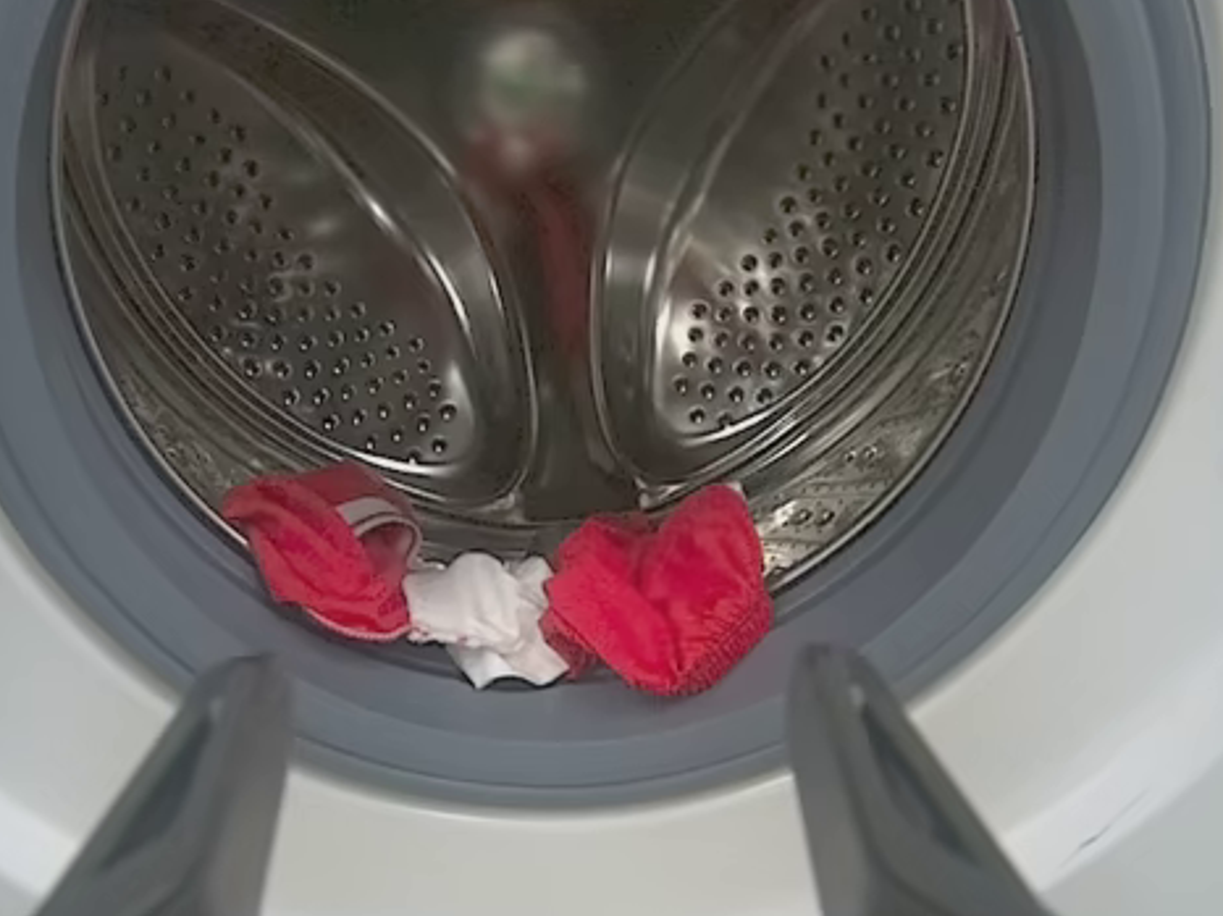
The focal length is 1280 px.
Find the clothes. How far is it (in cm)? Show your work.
Position in the image: (665, 589)
Opposite edges: (548, 631), (763, 571)
Span in pixels = √((763 - 548)² + (631 - 571)²) = 223 px
True span ≈ 7.7 cm
Depth = focal length · true span / span in pixels = 1280 · 7.7 / 223 = 44.2 cm
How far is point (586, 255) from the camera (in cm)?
70.7
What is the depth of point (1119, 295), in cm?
34.2
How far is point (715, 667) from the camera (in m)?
0.427
